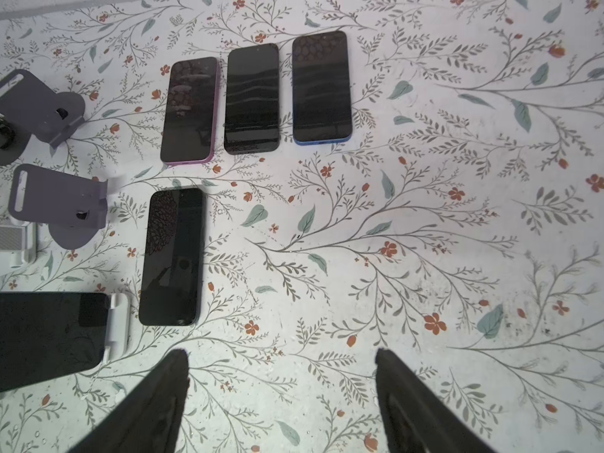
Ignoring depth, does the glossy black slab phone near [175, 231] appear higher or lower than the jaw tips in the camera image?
higher
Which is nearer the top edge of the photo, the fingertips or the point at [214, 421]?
the fingertips
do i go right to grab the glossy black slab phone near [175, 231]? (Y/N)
N
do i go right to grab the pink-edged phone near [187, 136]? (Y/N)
N
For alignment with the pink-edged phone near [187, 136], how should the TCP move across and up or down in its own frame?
left by 118mm, then up by 30mm
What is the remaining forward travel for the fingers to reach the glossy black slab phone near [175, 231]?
200mm
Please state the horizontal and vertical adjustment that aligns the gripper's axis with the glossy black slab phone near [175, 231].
left by 122mm, then down by 59mm
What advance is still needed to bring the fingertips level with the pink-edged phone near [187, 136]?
279mm
